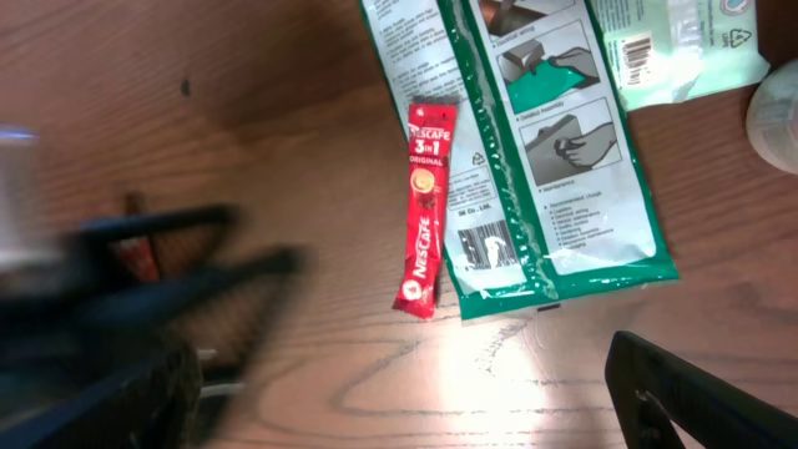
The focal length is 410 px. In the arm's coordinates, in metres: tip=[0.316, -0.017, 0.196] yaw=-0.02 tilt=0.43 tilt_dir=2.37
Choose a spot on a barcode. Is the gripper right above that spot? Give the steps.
Barcode: at (489, 248)
Where the gripper would land: (487, 237)
Offset right in the image ≈ 0.001 m
Offset up in the image ≈ -0.008 m
Image right, in the arm's axes = (cos(yaw), sin(yaw)) = (cos(-0.02), sin(-0.02)) = (1.000, -0.020)
Image up, in the arm's axes = (-sin(yaw), cos(yaw)) = (0.020, 1.000)
Move = offset right × image right + offset up × image up = 0.001 × (1.000, -0.020) + (-0.008) × (0.020, 1.000) = (0.001, -0.008) m
New position = tip + move = (0.316, -0.017) + (0.001, -0.008) = (0.317, -0.025) m
Length of the move = √(0.001² + (-0.008)²) = 0.008 m
Lined up (within 0.02 m)? 0.008 < 0.02, so yes
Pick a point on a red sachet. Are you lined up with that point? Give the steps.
Red sachet: at (433, 117)
Where the gripper would land: (487, 237)
Offset right in the image ≈ -0.038 m
Offset up in the image ≈ 0.080 m
Image right, in the arm's axes = (cos(yaw), sin(yaw)) = (cos(-0.02), sin(-0.02)) = (1.000, -0.020)
Image up, in the arm's axes = (-sin(yaw), cos(yaw)) = (0.020, 1.000)
Move = offset right × image right + offset up × image up = -0.038 × (1.000, -0.020) + 0.080 × (0.020, 1.000) = (-0.036, 0.081) m
New position = tip + move = (0.316, -0.017) + (-0.036, 0.081) = (0.280, 0.064) m
Length of the move = √((-0.036)² + 0.081²) = 0.089 m
Lined up (within 0.02 m)? 0.089 ≥ 0.02, so no
